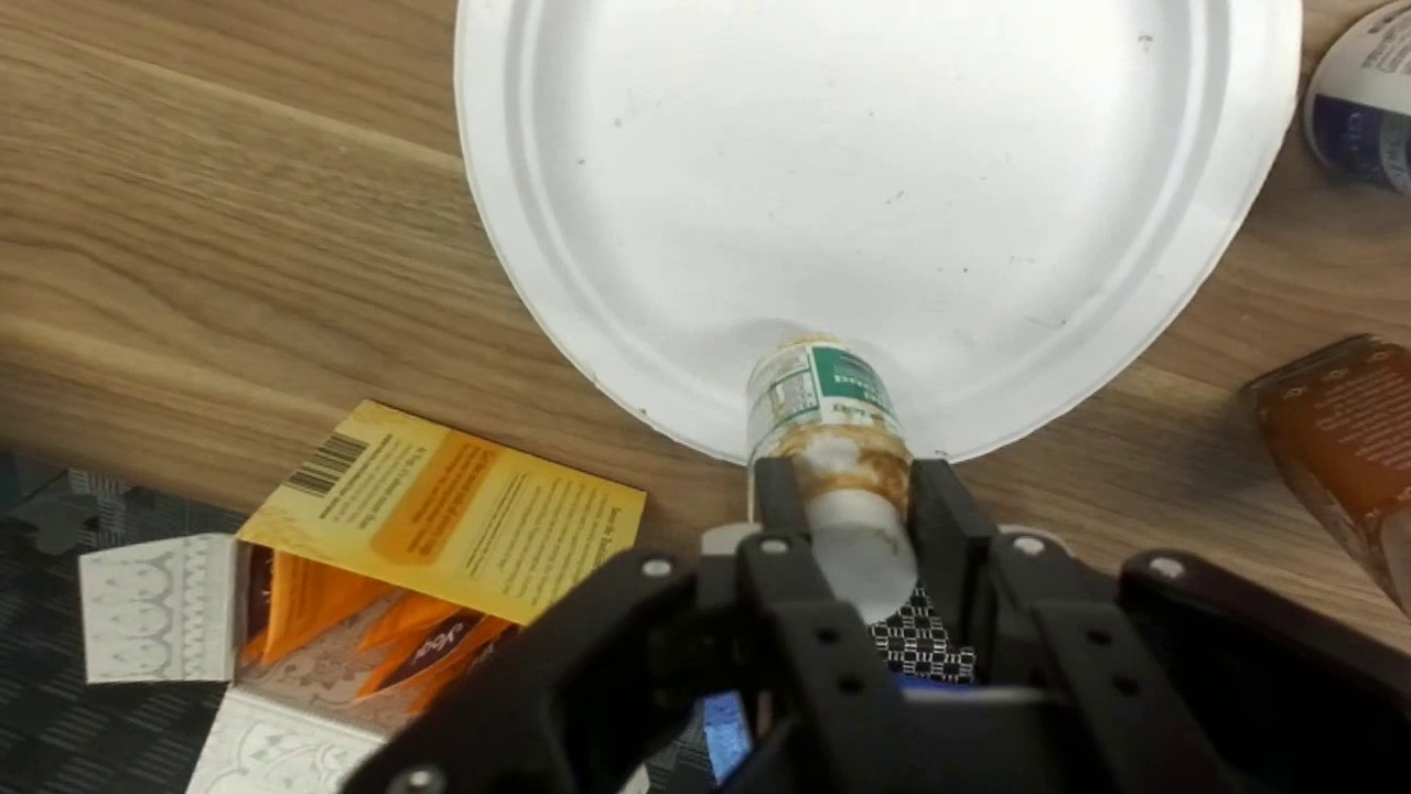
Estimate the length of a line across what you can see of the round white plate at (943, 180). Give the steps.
Real span ≈ 21.3 cm
Edges: (487, 230), (1235, 230)
Apparent span = 1235 - 487 = 748 px
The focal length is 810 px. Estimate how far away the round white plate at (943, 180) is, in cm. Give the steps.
Depth = focal length * real span / apparent span = 810 * 21.3 / 748 = 23.1 cm
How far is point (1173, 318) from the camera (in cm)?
23.5
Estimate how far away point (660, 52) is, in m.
0.230
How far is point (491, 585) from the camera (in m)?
0.241
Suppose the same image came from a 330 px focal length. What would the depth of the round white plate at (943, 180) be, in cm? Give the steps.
Depth = focal length * real span / apparent span = 330 * 21.3 / 748 = 9.4 cm
